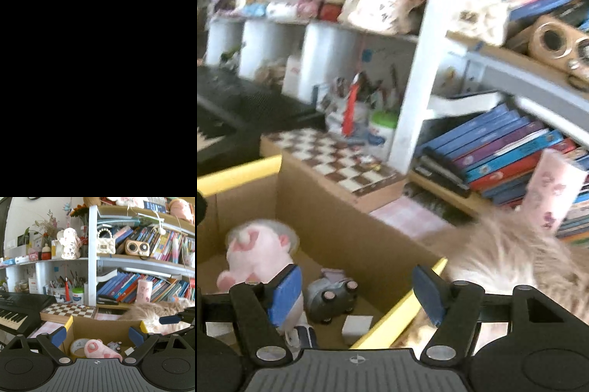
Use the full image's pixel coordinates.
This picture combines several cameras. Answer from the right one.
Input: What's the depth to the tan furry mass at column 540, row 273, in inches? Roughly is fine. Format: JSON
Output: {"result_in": 12}
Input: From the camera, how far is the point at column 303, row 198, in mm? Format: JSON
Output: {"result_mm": 326}
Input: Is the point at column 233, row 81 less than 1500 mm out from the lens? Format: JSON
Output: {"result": true}
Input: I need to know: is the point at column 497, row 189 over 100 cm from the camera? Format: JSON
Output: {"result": false}
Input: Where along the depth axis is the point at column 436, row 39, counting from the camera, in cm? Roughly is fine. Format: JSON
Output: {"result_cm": 44}
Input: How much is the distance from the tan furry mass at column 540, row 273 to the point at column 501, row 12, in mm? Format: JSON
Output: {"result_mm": 397}
